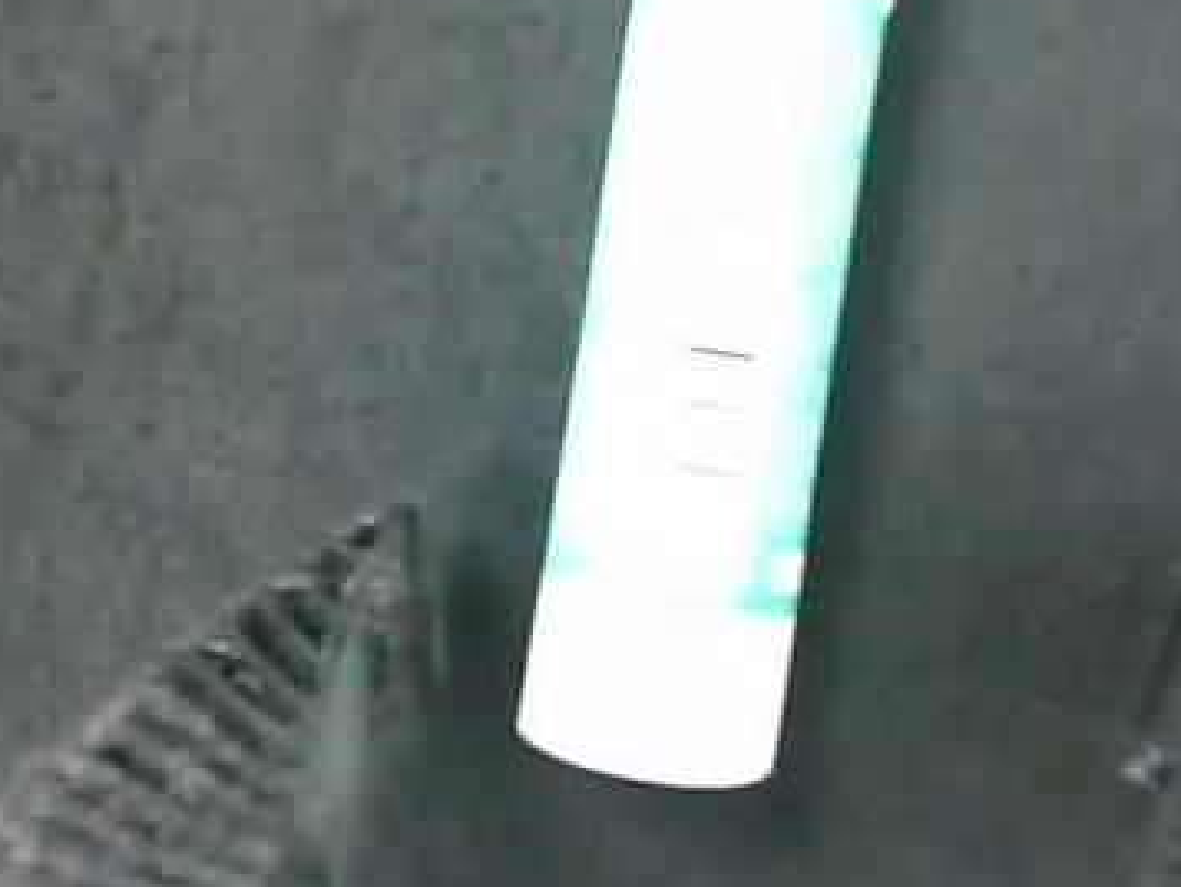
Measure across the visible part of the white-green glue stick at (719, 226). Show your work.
True span ≈ 2.4 cm
Opposite edges: (599, 207), (850, 247)
Span in pixels = √((850 − 599)² + (247 − 207)²) = 254 px
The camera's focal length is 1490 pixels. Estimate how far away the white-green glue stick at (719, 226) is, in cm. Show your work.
Depth = focal length × true span ÷ span in pixels = 1490 × 2.4 ÷ 254 = 14.1 cm
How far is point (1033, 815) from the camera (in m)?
0.147
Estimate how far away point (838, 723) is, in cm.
14.9
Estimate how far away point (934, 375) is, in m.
0.151
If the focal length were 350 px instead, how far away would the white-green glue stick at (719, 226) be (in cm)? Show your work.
Depth = focal length × true span ÷ span in pixels = 350 × 2.4 ÷ 254 = 3.3 cm
